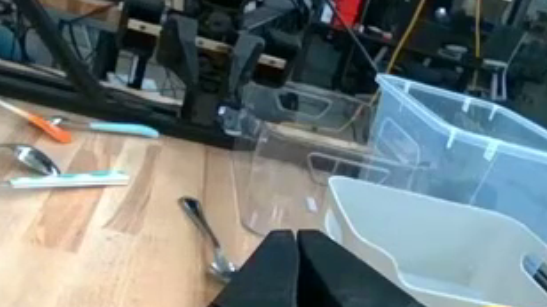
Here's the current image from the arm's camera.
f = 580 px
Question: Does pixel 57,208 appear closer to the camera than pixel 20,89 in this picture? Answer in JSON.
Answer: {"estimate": true}

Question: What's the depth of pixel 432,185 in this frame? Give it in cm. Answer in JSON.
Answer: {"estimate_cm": 54.6}

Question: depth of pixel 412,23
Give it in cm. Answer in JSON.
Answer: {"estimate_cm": 452.3}

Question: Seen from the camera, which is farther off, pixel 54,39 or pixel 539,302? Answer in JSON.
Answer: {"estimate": "pixel 54,39"}

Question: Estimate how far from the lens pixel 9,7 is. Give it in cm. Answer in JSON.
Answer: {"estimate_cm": 74.9}

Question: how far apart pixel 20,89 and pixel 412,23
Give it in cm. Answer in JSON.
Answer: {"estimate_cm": 416.2}

